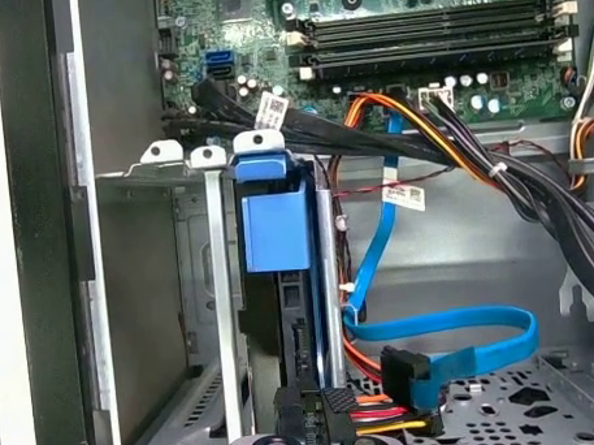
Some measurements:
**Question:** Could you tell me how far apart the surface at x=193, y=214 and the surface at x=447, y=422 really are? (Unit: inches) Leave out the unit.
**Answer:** 7.6

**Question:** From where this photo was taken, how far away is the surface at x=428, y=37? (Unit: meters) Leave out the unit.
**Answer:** 0.298

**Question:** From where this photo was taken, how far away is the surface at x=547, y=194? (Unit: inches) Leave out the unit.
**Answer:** 9.5

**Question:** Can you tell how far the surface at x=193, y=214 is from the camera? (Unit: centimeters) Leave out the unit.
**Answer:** 33.5

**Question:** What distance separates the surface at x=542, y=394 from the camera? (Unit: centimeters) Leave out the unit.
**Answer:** 28.1

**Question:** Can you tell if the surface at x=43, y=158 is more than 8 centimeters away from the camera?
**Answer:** Yep

